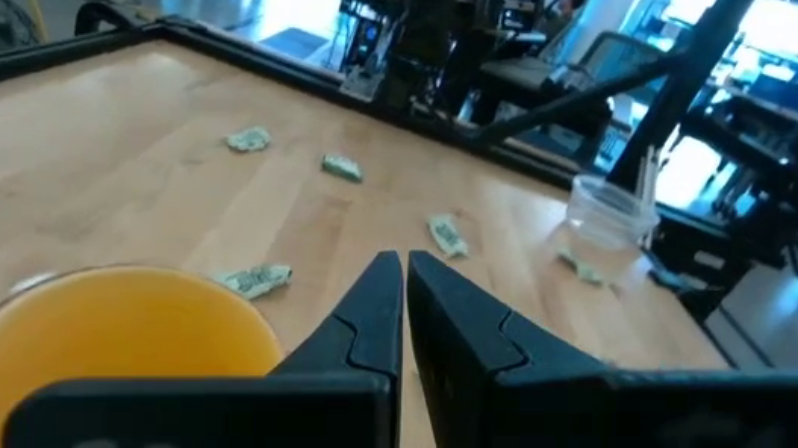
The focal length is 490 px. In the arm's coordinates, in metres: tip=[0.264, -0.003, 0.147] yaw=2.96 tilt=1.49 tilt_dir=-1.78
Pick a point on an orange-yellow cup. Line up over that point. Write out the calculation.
Orange-yellow cup: at (112, 321)
Spot straight below the gripper: below the picture
Offset right in the picture: about -0.068 m
Offset up in the picture: about 0.030 m
Picture right, in the arm's axes = (cos(yaw), sin(yaw)) = (cos(2.96), sin(2.96)) = (-0.984, 0.181)
Picture up, in the arm's axes = (-sin(yaw), cos(yaw)) = (-0.181, -0.984)
Move = offset right * picture right + offset up * picture up = -0.068 * (-0.984, 0.181) + 0.030 * (-0.181, -0.984) = (0.061, -0.042) m
Target = tip + move = (0.264, -0.003) + (0.061, -0.042) = (0.325, -0.045) m
Distance to move = sqrt(0.061^2 + (-0.042)^2) = 0.074 m
Lined up before moving (within 0.02 m)? 0.074 >= 0.02, so no
